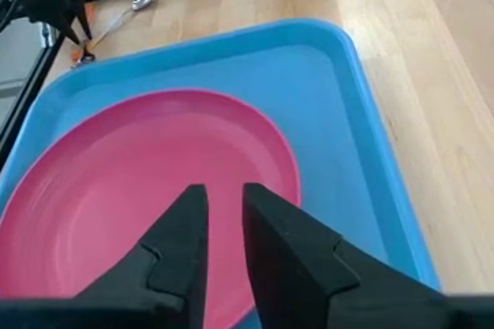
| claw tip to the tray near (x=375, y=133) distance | 10 in |
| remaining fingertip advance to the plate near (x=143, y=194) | 10 in |
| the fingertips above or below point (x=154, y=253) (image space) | Above |
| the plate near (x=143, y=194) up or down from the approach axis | Down |
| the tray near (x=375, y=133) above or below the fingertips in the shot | Above |
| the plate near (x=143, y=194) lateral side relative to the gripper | Left |
